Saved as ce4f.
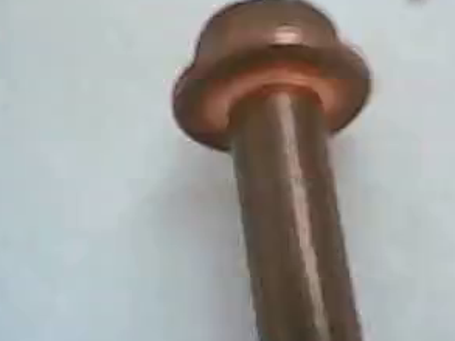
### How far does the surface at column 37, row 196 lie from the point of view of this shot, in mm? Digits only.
194

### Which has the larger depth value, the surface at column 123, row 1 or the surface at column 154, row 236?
surface at column 154, row 236

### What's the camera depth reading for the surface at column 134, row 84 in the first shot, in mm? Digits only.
181

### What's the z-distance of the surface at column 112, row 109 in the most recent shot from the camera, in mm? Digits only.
184

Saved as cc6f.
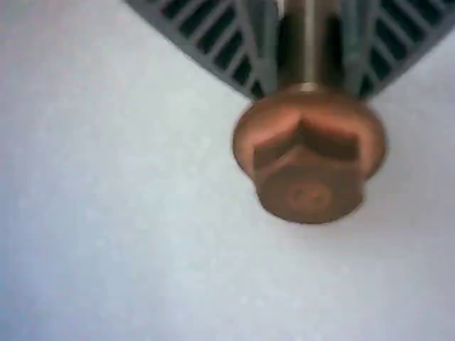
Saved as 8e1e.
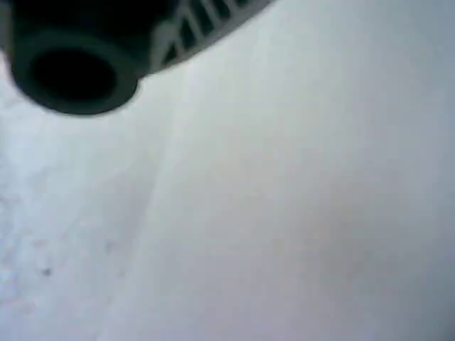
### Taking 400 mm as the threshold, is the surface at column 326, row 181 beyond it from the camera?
no

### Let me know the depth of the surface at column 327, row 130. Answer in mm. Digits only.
201

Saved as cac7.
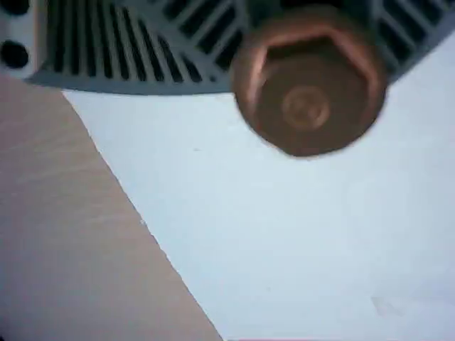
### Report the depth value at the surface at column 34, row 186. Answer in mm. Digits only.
235

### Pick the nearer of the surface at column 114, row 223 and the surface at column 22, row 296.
surface at column 22, row 296

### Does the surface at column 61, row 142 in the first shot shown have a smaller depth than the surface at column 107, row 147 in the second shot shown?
no

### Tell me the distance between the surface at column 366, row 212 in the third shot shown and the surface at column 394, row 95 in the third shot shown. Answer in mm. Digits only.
76

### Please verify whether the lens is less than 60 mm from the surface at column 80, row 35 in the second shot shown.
no

